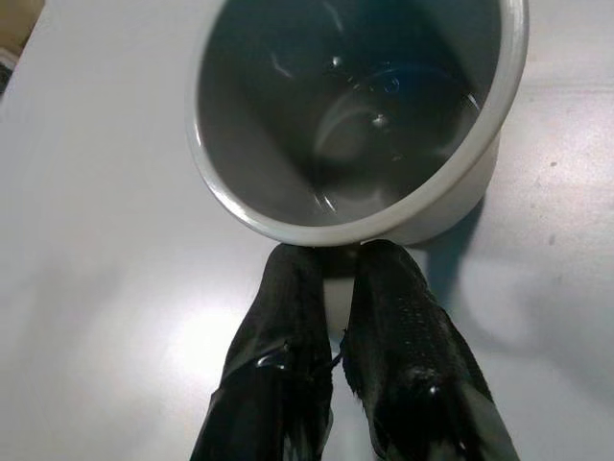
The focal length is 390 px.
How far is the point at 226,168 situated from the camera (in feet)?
0.34

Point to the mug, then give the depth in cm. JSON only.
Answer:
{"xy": [355, 115], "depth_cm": 15.2}

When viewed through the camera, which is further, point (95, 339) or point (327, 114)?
point (95, 339)

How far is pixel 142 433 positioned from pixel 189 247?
0.312ft

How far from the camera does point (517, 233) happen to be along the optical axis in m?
0.14

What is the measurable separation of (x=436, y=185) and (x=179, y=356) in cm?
16.6

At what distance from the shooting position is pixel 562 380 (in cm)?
12.2

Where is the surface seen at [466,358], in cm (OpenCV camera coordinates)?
(2.6, 2.2, 6.3)

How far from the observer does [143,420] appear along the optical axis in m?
0.19

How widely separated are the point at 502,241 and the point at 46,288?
273 millimetres

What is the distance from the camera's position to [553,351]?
0.409 feet

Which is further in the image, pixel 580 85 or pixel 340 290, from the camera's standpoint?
pixel 580 85

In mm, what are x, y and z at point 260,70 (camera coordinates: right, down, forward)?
(-15, -48, 122)

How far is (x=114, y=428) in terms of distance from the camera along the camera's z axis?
19.9 cm

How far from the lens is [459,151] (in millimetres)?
74

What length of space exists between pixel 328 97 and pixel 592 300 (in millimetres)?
113

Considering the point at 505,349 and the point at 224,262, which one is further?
the point at 224,262

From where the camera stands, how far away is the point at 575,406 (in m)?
0.12
